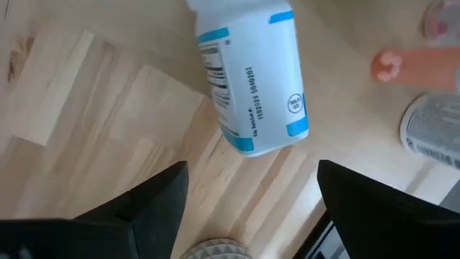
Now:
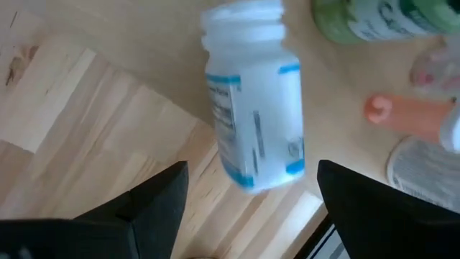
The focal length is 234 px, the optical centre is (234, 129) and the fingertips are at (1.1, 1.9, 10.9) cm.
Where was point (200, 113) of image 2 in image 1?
[202, 87]
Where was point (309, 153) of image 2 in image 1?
[314, 116]
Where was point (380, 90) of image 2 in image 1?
[388, 44]
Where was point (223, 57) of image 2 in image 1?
[209, 13]
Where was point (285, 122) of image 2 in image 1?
[282, 77]
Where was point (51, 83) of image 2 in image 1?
[51, 76]
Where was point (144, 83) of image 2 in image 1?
[144, 62]
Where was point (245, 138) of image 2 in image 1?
[240, 98]
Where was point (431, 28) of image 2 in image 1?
out of view
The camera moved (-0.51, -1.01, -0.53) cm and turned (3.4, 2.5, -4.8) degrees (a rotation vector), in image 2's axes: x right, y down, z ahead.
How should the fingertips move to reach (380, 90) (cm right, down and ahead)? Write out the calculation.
Match in image 1: (388, 44)
Lens distortion: small
With the camera's turn undone = (388, 44) rotated by (-3.4, -2.5, 4.8) degrees = (377, 74)
Parallax in y = 74 - 90 = -16 px
Pixels from centre = 74 - 129 = -55 px
Depth = (focal length * move down - pixels from centre * move ahead) / parallax = (234 * (-1.01) - (-55) * (-0.53)) / (-16) = (-236.34 - 29.15) / (-16) = -265.49 / (-16) = 16.6 cm
Right of the camera = (x - centre x) * depth / focal length = (380 - 234) * 16.6 / 234 = 10.4 cm
Down from the camera = (y - centre y) * depth / focal length = (90 - 129) * 16.6 / 234 = -2.8 cm
Offset = (right, down, depth) - fingertips = (10.4, -2.8, 16.6) - (1.1, 1.9, 10.9) = (9.3, -4.7, 5.7) cm
Would the fingertips close on that exact spot? no
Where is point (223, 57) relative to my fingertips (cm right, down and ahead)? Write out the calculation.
Match in image 1: (209, 13)
Lens distortion: small
With the camera's turn undone = (209, 13) rotated by (-3.4, -2.5, 4.8) degrees = (208, 27)
Parallax in y = 27 - 57 = -30 px
Pixels from centre = 27 - 129 = -102 px
Depth = (focal length * move down - pixels from centre * move ahead) / parallax = (234 * (-1.01) - (-102) * (-0.53)) / (-30) = (-236.34 - 54.06) / (-30) = -290.4 / (-30) = 9.7 cm
Right of the camera = (x - centre x) * depth / focal length = (223 - 234) * 9.7 / 234 = -0.5 cm
Down from the camera = (y - centre y) * depth / focal length = (57 - 129) * 9.7 / 234 = -3.0 cm
Offset = (right, down, depth) - fingertips = (-0.5, -3.0, 9.7) - (1.1, 1.9, 10.9) = (-1.6, -4.9, -1.2) cm
Would the fingertips close on that exact spot? no
